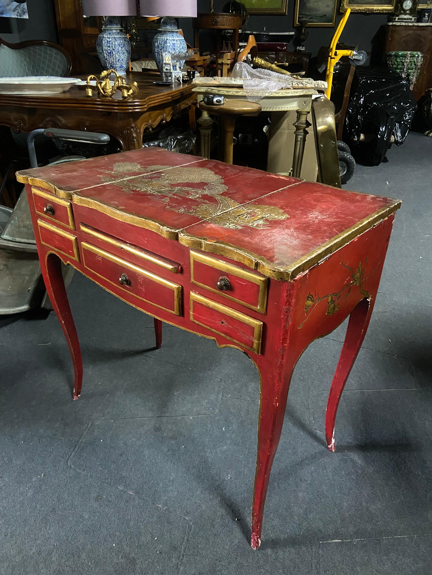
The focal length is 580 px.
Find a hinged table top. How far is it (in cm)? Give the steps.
Location: (218, 205)
Edges: (16, 173), (394, 211)
Span in pixels = √((394 - 16)² + (211 - 173)²) = 380 px
Actual span ≈ 87.0 cm
Distance = focal length × actual span / span in pixels = 580 × 87.0 / 380 = 132.8 cm
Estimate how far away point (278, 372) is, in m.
1.196
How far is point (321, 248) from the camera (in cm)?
115.0
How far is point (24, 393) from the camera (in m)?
1.821
